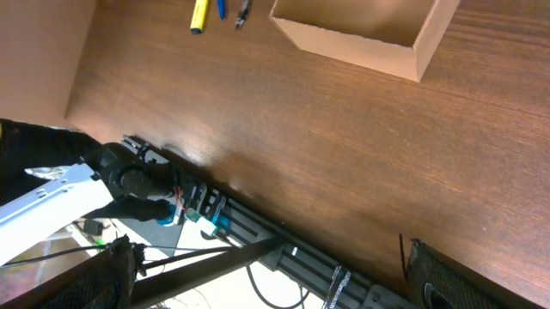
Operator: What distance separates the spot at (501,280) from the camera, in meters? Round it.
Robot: 0.30m.
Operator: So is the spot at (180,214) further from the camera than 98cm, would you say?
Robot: No.
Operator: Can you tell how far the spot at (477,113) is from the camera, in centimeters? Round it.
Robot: 33cm.
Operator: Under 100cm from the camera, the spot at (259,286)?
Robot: Yes.
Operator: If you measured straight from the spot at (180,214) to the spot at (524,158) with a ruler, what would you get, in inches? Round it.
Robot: 20in.
